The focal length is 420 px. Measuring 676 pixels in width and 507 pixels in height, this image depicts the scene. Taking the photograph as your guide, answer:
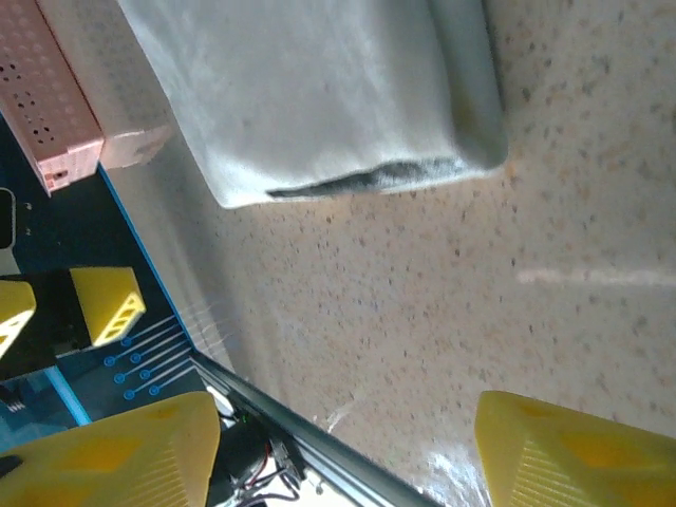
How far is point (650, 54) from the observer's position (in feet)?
0.28

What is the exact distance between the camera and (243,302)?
38.3 cm

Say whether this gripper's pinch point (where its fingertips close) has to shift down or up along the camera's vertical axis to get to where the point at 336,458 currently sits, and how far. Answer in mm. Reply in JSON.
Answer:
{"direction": "down", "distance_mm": 152}

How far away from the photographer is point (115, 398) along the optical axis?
74.1 centimetres

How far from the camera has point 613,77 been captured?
0.299 ft

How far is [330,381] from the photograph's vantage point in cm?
30.4

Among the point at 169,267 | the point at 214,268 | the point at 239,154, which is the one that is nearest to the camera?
the point at 239,154

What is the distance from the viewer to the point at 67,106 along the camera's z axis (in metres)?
0.50

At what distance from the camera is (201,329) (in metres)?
0.61

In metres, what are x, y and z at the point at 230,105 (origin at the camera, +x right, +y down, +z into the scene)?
(-0.046, -0.065, 0.175)

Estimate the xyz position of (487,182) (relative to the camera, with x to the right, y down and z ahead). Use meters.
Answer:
(0.046, -0.023, 0.128)

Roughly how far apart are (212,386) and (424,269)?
67.1cm

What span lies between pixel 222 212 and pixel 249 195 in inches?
4.39

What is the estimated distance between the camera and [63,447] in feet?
0.22

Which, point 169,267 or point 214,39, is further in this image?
point 169,267

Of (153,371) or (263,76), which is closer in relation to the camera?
(263,76)

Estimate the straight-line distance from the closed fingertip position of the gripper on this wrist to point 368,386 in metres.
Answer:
0.17

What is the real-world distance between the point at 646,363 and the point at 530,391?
0.150 ft

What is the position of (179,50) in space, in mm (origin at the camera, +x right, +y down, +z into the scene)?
(-75, -97, 190)

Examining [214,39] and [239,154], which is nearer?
[214,39]

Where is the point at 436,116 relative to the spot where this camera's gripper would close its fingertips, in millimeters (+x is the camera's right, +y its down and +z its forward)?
(23, -71, 12)

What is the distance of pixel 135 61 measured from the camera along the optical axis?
1.053ft

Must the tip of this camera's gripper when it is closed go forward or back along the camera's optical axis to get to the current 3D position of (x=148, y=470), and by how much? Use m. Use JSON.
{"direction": "back", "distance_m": 0.030}

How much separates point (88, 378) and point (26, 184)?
13.48 inches

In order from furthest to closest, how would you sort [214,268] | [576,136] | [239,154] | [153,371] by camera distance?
[153,371], [214,268], [239,154], [576,136]

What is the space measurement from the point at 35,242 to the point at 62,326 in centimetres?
49.6
